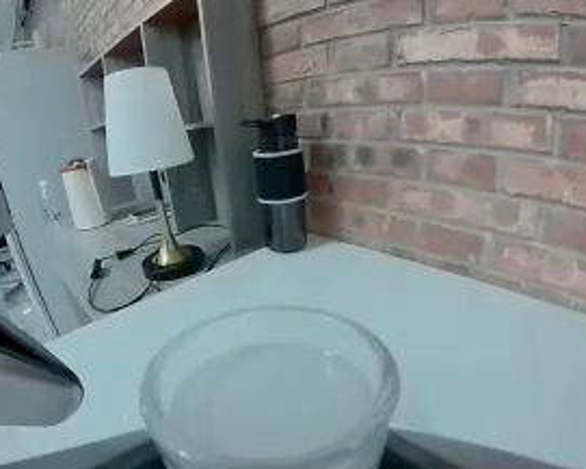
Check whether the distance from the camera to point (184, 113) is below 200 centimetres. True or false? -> True
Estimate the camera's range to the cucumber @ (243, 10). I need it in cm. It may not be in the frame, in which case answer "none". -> none
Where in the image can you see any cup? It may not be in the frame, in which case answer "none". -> (271, 418)
